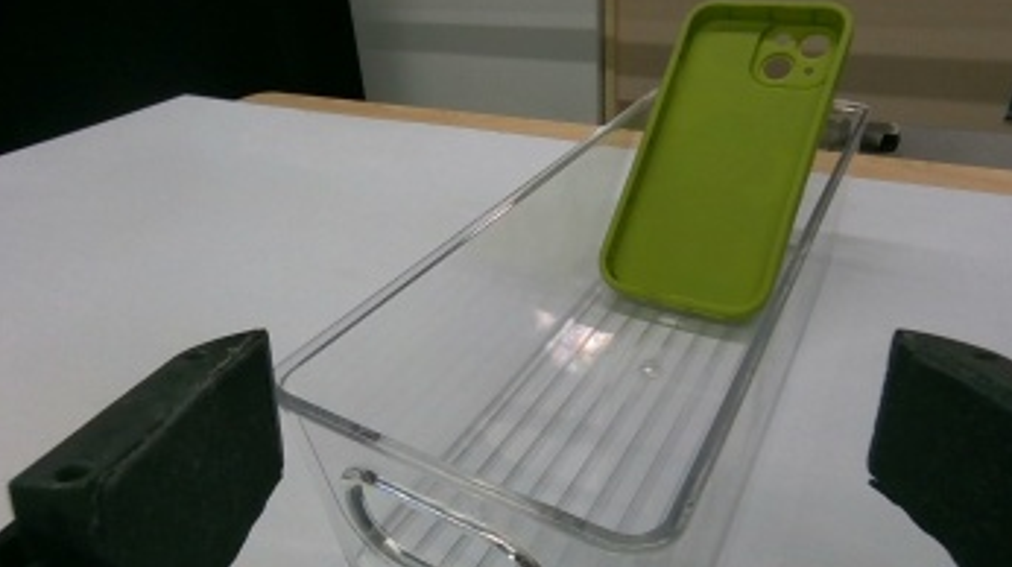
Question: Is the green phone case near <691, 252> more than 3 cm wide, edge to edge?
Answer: Yes

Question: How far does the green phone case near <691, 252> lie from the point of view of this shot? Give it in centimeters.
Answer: 28.0 cm

